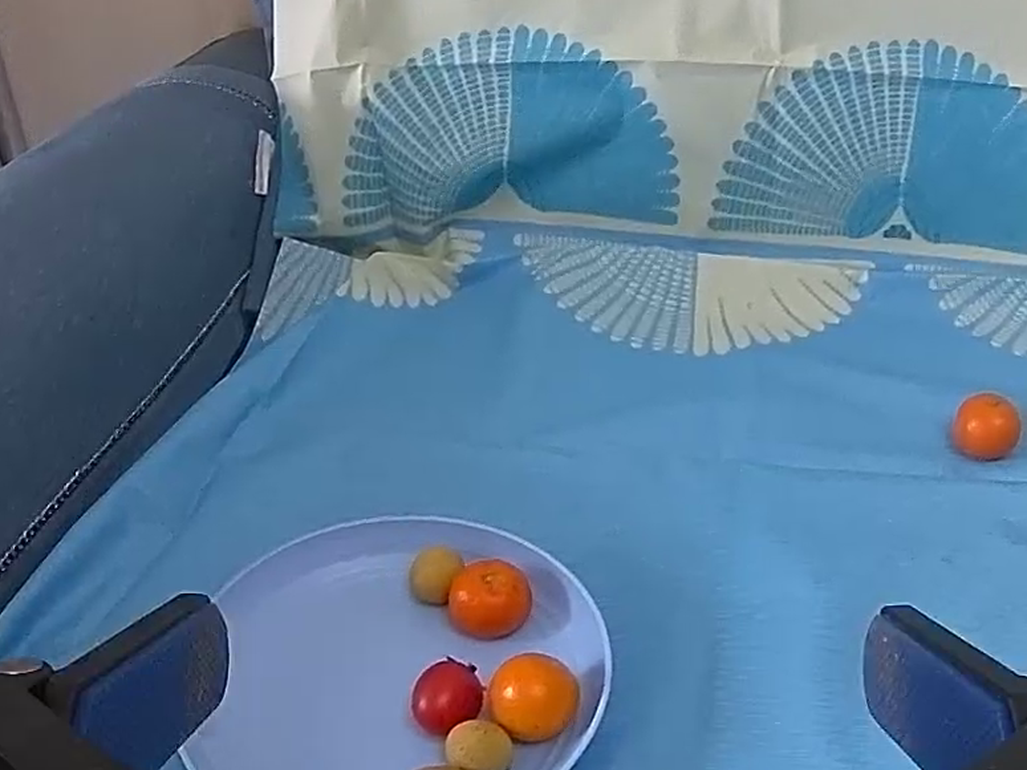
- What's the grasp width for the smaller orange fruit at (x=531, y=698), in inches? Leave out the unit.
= 1.4
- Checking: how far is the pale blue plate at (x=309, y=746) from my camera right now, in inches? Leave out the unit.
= 15.6
